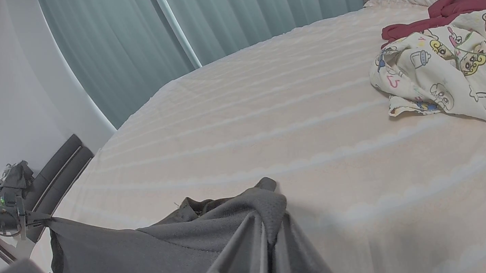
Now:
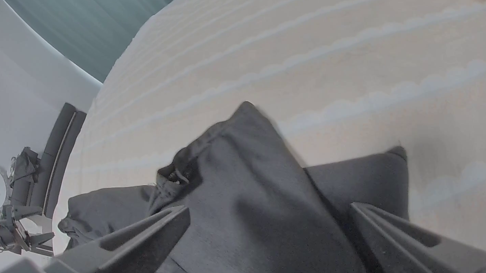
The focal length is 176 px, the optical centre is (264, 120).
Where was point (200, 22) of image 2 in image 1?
[213, 118]
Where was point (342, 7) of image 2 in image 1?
[363, 151]
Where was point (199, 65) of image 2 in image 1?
[203, 183]
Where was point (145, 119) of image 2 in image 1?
[139, 221]
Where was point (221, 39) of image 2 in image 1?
[229, 156]
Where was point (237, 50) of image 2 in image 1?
[244, 182]
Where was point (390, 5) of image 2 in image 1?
[414, 155]
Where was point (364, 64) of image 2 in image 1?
[378, 248]
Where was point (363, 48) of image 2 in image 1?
[380, 223]
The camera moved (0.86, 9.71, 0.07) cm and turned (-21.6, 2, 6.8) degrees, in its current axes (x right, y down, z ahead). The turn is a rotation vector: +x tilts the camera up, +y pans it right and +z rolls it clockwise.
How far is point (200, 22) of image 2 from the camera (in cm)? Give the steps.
Same point in image 1: (213, 118)
Lens distortion: too large to triangulate
Estimated depth ~ 38.2 cm
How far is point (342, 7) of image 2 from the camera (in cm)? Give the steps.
Same point in image 1: (363, 151)
Lens distortion: too large to triangulate
Estimated depth ~ 19.4 cm
